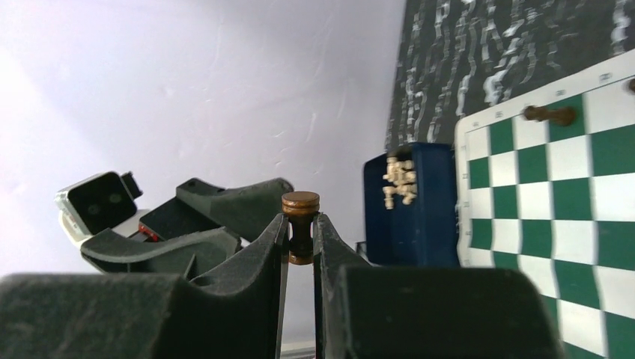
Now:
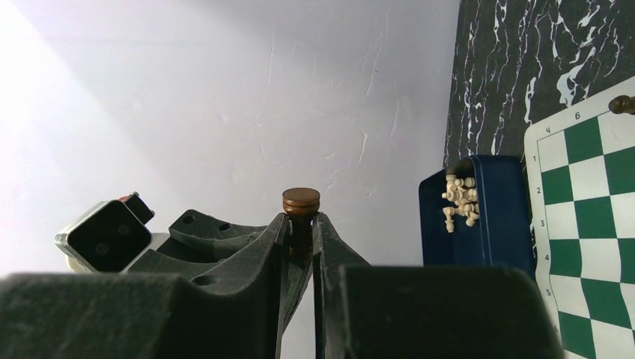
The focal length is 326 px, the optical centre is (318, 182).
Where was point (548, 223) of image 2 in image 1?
[470, 204]
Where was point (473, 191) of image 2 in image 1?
[411, 174]
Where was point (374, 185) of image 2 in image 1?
[321, 163]
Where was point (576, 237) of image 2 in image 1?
[491, 217]
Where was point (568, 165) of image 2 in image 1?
[489, 156]
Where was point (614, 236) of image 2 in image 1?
[519, 217]
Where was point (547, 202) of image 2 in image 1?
[470, 186]
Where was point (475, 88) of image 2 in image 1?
[417, 78]
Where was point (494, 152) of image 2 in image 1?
[430, 139]
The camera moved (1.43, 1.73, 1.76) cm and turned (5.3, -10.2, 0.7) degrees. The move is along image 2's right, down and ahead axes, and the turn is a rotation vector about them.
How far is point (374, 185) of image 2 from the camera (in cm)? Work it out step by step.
Same point in image 1: (321, 163)
Lens distortion: small
Without the rotation = (321, 163) rotated by (-5.3, 10.2, -0.7) degrees = (380, 193)
Shift in y = 193 − 185 = 8 px, too small to triangulate
Depth ≈ 65.3 cm
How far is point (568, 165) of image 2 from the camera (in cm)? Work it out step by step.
Same point in image 1: (489, 156)
Lens distortion: small
Without the rotation = (489, 156) rotated by (-5.3, 10.2, -0.7) degrees = (571, 182)
Shift in y = 182 − 165 = 17 px
Pixels from centre = 182 − 182 = 0 px
Depth = (focal length × move down − pixels from centre × move ahead) ÷ shift = (326 × 1.73 − 0 × 1.76) ÷ 17 = (563.98 − 0) ÷ 17 = 563.98 ÷ 17 = 33.2 cm
